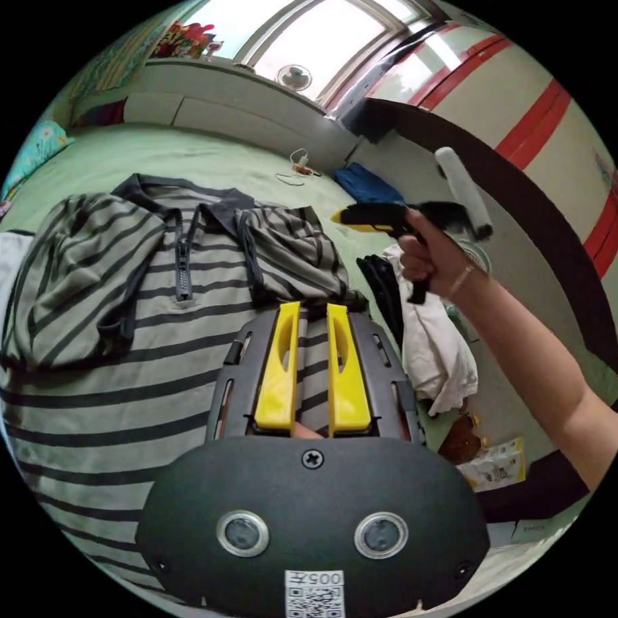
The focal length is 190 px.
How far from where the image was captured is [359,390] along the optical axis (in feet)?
0.23

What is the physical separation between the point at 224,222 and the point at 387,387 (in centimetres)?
35.6

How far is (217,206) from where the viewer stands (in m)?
0.31

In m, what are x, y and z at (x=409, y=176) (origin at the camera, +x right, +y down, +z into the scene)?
(0.816, -1.110, 1.203)

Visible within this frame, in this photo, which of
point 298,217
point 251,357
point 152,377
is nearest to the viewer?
point 251,357

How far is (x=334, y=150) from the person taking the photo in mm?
1431

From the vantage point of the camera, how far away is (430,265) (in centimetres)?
19.3

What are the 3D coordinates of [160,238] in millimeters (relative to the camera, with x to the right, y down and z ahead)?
(-234, -112, 231)

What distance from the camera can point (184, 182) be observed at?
330mm

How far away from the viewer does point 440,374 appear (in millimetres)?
295

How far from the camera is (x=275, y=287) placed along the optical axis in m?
0.28

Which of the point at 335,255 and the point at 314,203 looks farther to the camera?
the point at 314,203

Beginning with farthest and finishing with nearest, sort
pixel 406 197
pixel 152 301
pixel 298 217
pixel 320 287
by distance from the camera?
1. pixel 406 197
2. pixel 298 217
3. pixel 320 287
4. pixel 152 301

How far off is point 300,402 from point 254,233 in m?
0.29

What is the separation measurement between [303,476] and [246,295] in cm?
25.7

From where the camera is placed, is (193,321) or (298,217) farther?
(298,217)

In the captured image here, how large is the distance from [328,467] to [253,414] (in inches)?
1.35

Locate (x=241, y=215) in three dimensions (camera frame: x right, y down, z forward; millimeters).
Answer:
(-134, -185, 334)

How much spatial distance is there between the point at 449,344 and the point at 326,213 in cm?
62.9

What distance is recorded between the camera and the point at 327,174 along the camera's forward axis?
57.71 inches

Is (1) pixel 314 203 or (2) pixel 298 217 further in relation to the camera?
(1) pixel 314 203

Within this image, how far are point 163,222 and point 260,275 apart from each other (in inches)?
7.74

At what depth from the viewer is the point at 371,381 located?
74 millimetres
